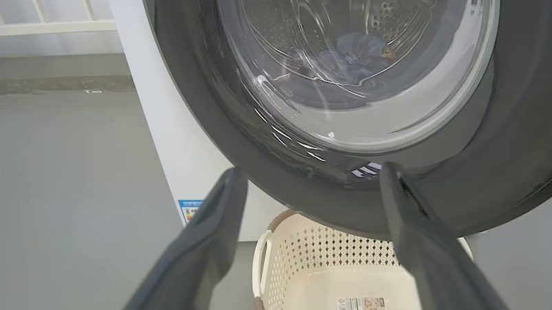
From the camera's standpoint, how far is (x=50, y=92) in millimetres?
1304

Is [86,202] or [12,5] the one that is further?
[12,5]

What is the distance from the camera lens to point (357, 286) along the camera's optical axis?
22.86 inches

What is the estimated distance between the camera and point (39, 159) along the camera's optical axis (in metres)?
0.979

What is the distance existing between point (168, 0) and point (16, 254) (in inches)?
24.75

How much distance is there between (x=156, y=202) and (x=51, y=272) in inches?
8.36

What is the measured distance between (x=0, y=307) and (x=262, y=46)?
62.5 cm

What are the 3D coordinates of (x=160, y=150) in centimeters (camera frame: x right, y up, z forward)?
(-17.8, 0.8, 54.8)

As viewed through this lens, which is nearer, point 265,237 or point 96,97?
point 265,237

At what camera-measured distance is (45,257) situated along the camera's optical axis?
28.17 inches

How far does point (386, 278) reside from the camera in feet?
1.911

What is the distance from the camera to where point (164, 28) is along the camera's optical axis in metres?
0.404

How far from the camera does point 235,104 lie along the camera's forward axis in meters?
0.458

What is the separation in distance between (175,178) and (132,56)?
21.2 centimetres

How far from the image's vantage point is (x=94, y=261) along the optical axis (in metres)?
0.696

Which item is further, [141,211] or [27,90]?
[27,90]

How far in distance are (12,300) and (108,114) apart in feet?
2.070

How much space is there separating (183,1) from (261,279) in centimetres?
37.0

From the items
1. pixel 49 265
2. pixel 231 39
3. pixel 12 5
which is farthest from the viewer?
pixel 12 5

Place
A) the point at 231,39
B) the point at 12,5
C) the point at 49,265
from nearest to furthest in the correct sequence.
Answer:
the point at 231,39 < the point at 49,265 < the point at 12,5

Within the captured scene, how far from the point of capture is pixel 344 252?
600 millimetres

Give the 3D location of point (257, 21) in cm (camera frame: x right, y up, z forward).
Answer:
(-2.6, 17.8, 43.9)

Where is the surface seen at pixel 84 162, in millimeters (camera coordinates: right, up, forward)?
(-498, -17, 946)
